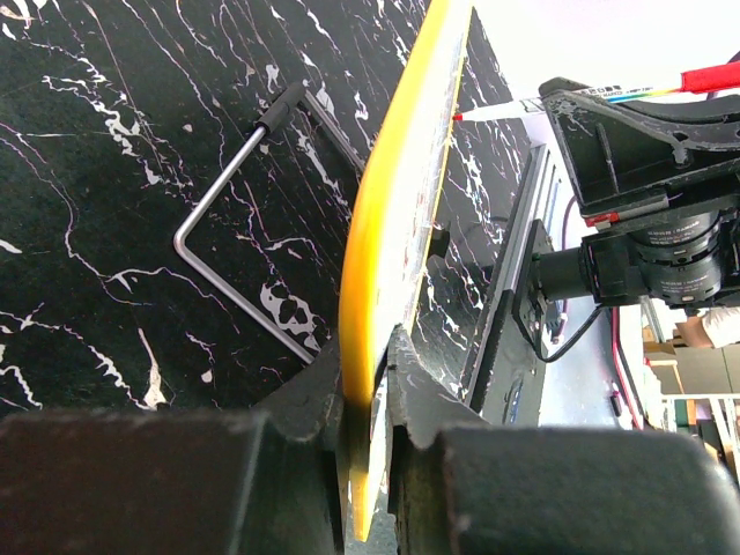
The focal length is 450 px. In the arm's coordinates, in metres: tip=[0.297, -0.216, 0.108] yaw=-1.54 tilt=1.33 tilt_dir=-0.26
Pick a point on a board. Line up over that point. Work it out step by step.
Board: at (363, 330)
Where the gripper would land: (201, 366)
Error right in the image ≈ -0.048 m, after correcting for the viewing angle (in raw pixels, the point is right of the landing spot)
Error up in the image ≈ -0.011 m, after correcting for the viewing angle (in raw pixels, the point is above the landing spot)
Image right, in the arm's axes = (cos(yaw), sin(yaw)) = (cos(-1.54), sin(-1.54)) = (0.031, -1.000)
Image up, in the arm's axes = (-sin(yaw), cos(yaw)) = (1.000, 0.031)
Move = error right · image right + error up · image up = -0.048 · (0.031, -1.000) + (-0.011) · (1.000, 0.031) = (-0.012, 0.048) m
Target = tip + move = (0.297, -0.216) + (-0.012, 0.048) = (0.285, -0.168) m
Distance to move = √((-0.012)² + 0.048²) = 0.049 m
Lined up before the move (within 0.02 m)? 0.049 ≥ 0.02, so no
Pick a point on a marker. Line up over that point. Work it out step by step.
Marker: at (720, 78)
Where the gripper would land: (201, 366)
Error right in the image ≈ 0.161 m
Error up in the image ≈ 0.157 m
Image right, in the arm's axes = (cos(yaw), sin(yaw)) = (cos(-1.54), sin(-1.54)) = (0.031, -1.000)
Image up, in the arm's axes = (-sin(yaw), cos(yaw)) = (1.000, 0.031)
Move = error right · image right + error up · image up = 0.161 · (0.031, -1.000) + 0.157 · (1.000, 0.031) = (0.162, -0.156) m
Target = tip + move = (0.297, -0.216) + (0.162, -0.156) = (0.459, -0.372) m
Distance to move = √(0.162² + (-0.156)²) = 0.225 m
Lined up before the move (within 0.02 m)? 0.225 ≥ 0.02, so no
